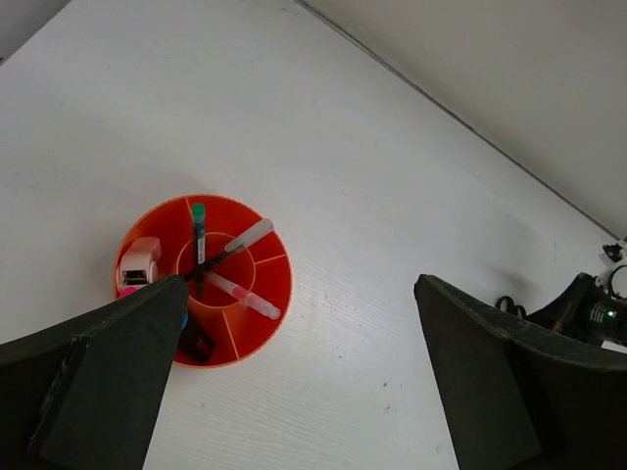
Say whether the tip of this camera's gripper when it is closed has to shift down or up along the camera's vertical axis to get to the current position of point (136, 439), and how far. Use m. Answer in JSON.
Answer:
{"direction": "down", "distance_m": 0.041}

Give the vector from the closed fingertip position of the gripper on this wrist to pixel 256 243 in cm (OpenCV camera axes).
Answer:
(-5.2, -1.4, 21.8)

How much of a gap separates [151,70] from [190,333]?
326mm

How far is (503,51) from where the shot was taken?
58.8cm

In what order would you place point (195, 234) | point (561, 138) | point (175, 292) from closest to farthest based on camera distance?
point (175, 292) < point (195, 234) < point (561, 138)

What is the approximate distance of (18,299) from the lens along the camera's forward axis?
0.333 metres

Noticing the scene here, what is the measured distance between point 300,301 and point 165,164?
0.218 metres

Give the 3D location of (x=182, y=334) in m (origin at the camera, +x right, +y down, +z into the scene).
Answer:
(-0.108, 0.076, 0.309)

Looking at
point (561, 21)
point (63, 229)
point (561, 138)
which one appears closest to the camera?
point (63, 229)

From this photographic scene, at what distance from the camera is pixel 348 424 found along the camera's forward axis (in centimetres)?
43.3

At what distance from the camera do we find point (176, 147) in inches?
17.29

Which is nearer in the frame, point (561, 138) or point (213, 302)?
point (213, 302)

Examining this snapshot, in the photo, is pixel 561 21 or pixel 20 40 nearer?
pixel 20 40

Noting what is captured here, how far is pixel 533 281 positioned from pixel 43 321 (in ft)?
2.269

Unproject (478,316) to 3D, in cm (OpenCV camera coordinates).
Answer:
(4.1, 1.9, 9.7)

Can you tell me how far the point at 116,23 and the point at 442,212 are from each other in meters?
0.509

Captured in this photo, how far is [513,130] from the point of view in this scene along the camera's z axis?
700 mm

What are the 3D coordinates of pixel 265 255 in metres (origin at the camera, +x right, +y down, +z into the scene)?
(-0.048, 0.014, 0.364)

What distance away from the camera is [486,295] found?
0.592m

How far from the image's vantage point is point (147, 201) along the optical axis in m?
0.407

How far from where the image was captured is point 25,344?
0.269ft

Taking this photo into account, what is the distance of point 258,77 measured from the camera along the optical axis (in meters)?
0.520

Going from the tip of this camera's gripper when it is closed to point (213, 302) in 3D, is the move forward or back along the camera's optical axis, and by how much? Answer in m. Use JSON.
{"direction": "forward", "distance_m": 0.188}

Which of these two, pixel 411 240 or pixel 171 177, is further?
pixel 411 240

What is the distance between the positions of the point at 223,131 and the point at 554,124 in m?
0.570

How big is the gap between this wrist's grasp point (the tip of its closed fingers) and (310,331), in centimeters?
30.9

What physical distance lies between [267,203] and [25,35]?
31.3 cm
